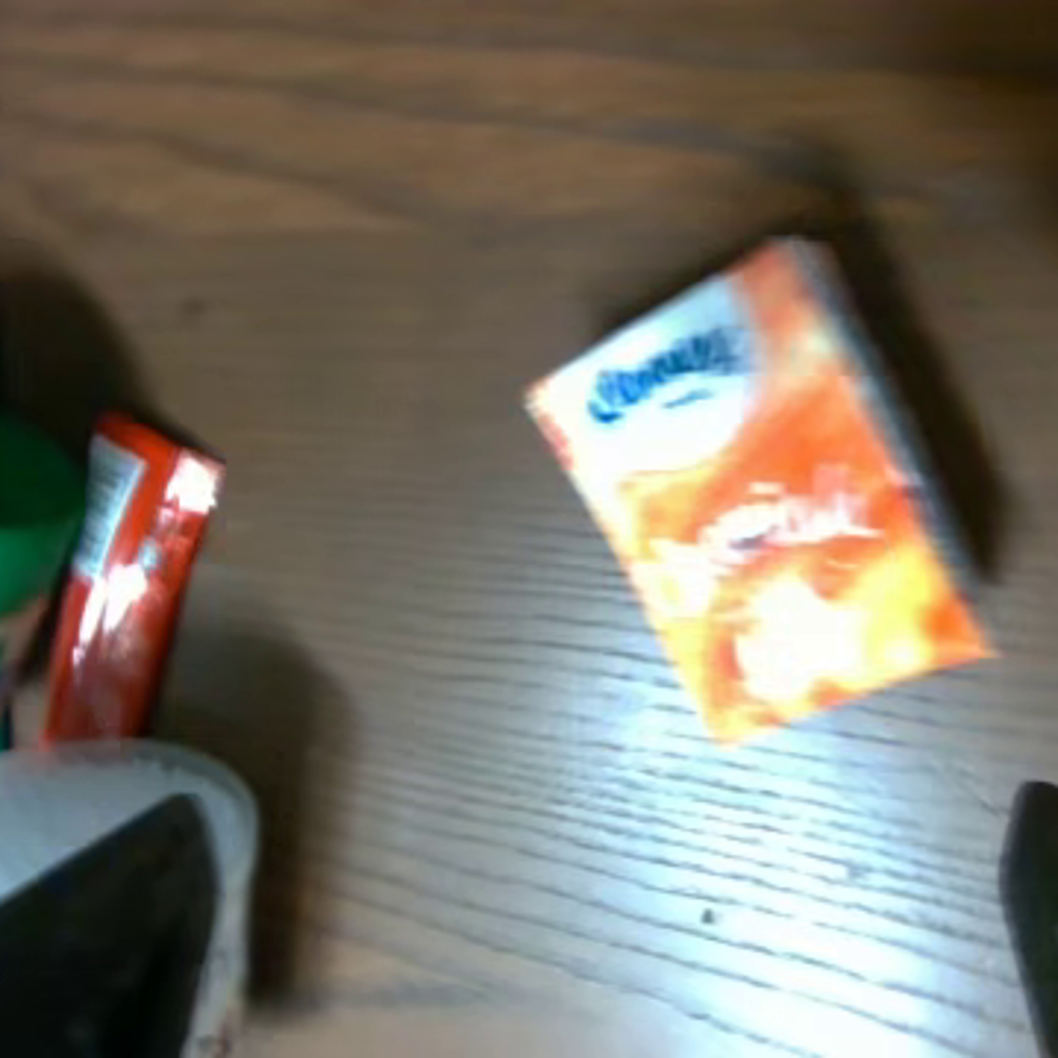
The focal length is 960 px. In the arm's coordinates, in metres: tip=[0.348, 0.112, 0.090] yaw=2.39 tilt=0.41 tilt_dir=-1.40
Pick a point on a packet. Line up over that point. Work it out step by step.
Packet: pixel (715, 424)
Spot straight below the gripper: (734, 662)
Error right in the picture ≈ -0.004 m
Error up in the picture ≈ 0.040 m
Picture right, in the arm's axes = (cos(yaw), sin(yaw)) = (cos(2.39), sin(2.39)) = (-0.731, 0.683)
Picture up, in the arm's axes = (-sin(yaw), cos(yaw)) = (-0.683, -0.731)
Move = error right * picture right + error up * picture up = -0.004 * (-0.731, 0.683) + 0.040 * (-0.683, -0.731) = (-0.024, -0.032) m
Target = tip + move = (0.348, 0.112) + (-0.024, -0.032) = (0.324, 0.080) m
Distance to move = sqrt((-0.024)^2 + (-0.032)^2) = 0.040 m
Lined up before moving (within 0.02 m)? 0.040 >= 0.02, so no
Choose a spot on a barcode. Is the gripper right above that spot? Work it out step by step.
Barcode: pixel (116, 468)
Spot straight below the gripper: (734, 662)
Error right in the picture ≈ -0.154 m
Error up in the picture ≈ 0.023 m
Picture right, in the arm's axes = (cos(yaw), sin(yaw)) = (cos(2.39), sin(2.39)) = (-0.731, 0.683)
Picture up, in the arm's axes = (-sin(yaw), cos(yaw)) = (-0.683, -0.731)
Move = error right * picture right + error up * picture up = -0.154 * (-0.731, 0.683) + 0.023 * (-0.683, -0.731) = (0.097, -0.122) m
Target = tip + move = (0.348, 0.112) + (0.097, -0.122) = (0.445, -0.010) m
Distance to move = sqrt(0.097^2 + (-0.122)^2) = 0.156 m
Lined up (within 0.02 m)? 0.156 >= 0.02, so no
